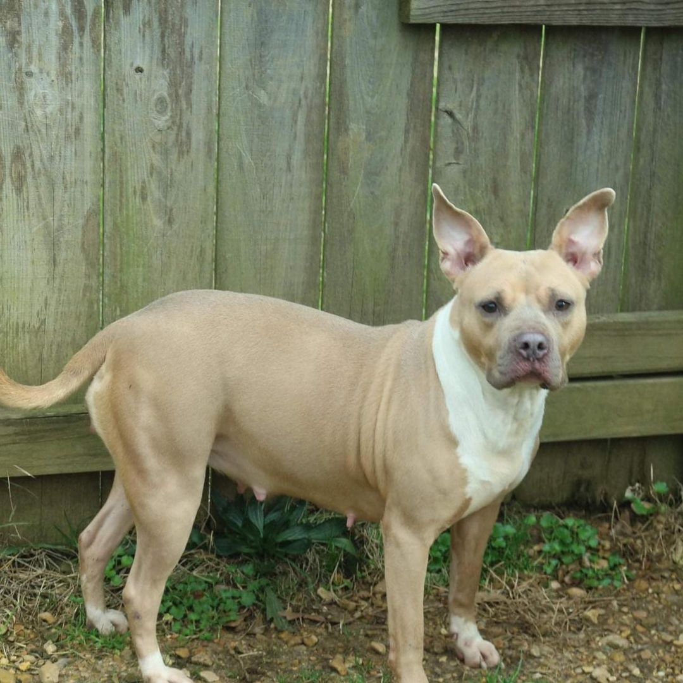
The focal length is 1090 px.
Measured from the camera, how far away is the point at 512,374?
130 inches

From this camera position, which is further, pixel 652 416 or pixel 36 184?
pixel 652 416

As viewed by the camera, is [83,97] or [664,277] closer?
[83,97]

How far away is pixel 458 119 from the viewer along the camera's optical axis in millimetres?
4598

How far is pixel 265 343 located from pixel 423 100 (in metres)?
1.39

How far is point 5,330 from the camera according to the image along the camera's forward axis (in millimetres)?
4285

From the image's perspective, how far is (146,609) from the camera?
383 cm

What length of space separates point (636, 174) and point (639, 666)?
210 cm

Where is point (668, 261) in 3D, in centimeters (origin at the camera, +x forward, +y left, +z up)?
(499, -149, 37)

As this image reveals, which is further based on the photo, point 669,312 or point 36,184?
point 669,312

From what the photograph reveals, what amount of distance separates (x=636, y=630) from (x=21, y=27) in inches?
132

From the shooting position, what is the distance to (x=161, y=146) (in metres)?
4.28

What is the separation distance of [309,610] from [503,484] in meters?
1.20

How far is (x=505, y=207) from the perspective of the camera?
187 inches

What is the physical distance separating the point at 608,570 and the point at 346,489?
1.55 metres

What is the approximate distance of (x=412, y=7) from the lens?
14.1ft

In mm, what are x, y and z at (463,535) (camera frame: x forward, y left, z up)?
(4133, -460, -733)

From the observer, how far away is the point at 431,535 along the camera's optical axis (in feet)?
12.0

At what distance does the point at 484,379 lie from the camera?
354 cm

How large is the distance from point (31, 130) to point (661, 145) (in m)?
2.70

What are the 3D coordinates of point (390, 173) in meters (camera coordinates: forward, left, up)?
(4.56, -0.20, 0.70)
